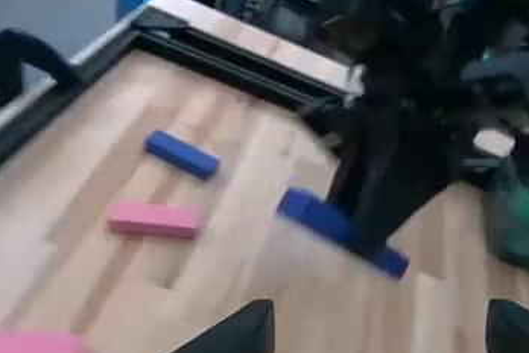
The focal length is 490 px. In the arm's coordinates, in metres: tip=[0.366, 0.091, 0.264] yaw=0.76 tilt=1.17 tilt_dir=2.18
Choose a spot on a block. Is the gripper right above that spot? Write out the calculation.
Block: pixel (341, 235)
Spot straight below the gripper: below the image
Gap right in the image ≈ 0.016 m
Gap up in the image ≈ 0.112 m
Image right, in the arm's axes = (cos(yaw), sin(yaw)) = (cos(0.76), sin(0.76)) = (0.725, 0.689)
Image up, in the arm's axes = (-sin(yaw), cos(yaw)) = (-0.689, 0.725)
Move = gap right × image right + gap up × image up = 0.016 × (0.725, 0.689) + 0.112 × (-0.689, 0.725) = (-0.066, 0.092) m
New position = tip + move = (0.366, 0.091) + (-0.066, 0.092) = (0.300, 0.183) m
Distance to move = √((-0.066)² + 0.092²) = 0.113 m
Lined up (within 0.02 m)? 0.113 ≥ 0.02, so no
